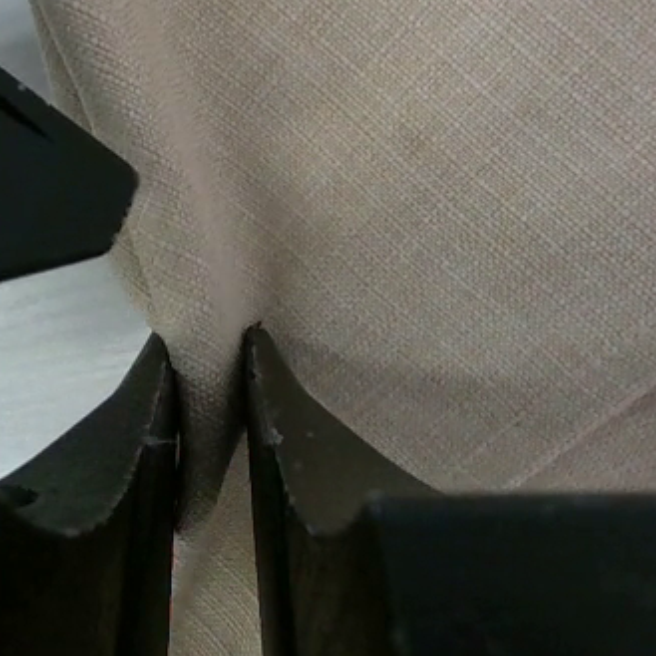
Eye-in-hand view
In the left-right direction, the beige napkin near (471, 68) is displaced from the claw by 1.6 in to the right.
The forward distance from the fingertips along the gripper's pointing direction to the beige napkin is 0.8 in.
